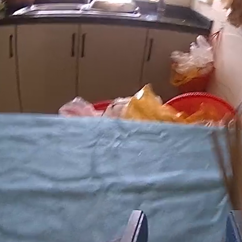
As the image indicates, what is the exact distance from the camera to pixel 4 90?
1.526 m

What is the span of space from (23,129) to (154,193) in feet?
1.005

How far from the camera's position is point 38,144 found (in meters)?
0.499

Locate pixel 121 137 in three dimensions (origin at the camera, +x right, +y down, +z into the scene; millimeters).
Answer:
(1, 33, 535)

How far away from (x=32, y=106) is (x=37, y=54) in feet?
1.065

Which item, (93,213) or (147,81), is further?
(147,81)

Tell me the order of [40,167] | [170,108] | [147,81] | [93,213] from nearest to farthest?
[93,213] < [40,167] < [170,108] < [147,81]

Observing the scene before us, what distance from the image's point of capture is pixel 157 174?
44.8 cm

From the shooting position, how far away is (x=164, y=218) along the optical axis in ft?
1.204

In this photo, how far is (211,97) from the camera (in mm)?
950

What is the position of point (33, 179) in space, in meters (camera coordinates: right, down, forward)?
(-0.149, 0.091, 0.418)

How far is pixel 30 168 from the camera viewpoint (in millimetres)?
441

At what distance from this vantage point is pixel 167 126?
0.584m

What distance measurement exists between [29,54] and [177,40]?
83.1 cm

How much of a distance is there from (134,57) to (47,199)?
1176 millimetres

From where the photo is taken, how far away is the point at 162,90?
1.546m

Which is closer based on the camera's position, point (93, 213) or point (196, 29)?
point (93, 213)

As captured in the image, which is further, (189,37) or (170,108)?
(189,37)

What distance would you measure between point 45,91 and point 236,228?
154.7cm

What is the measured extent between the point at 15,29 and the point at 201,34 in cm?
103.3

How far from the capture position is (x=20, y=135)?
0.518m

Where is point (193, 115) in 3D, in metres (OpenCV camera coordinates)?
(0.267, -0.022, 0.960)

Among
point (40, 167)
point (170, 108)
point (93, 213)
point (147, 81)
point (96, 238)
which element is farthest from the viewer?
point (147, 81)
